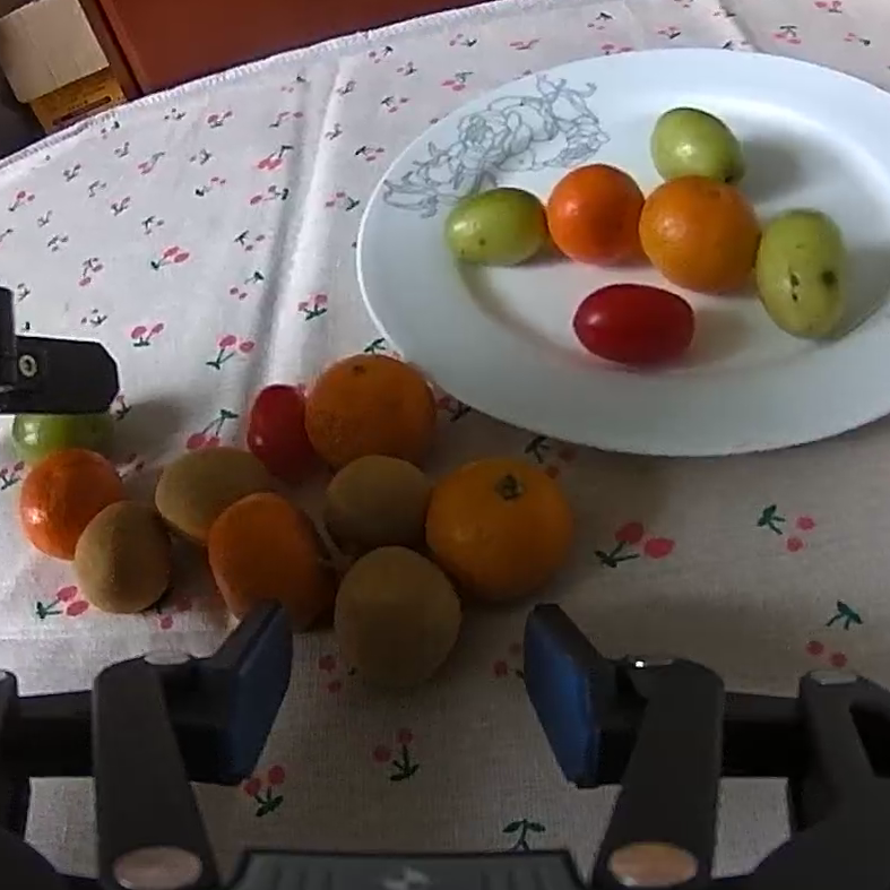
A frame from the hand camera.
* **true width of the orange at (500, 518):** 0.030 m
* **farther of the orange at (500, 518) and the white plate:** the white plate
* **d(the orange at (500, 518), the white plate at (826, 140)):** 0.198 m
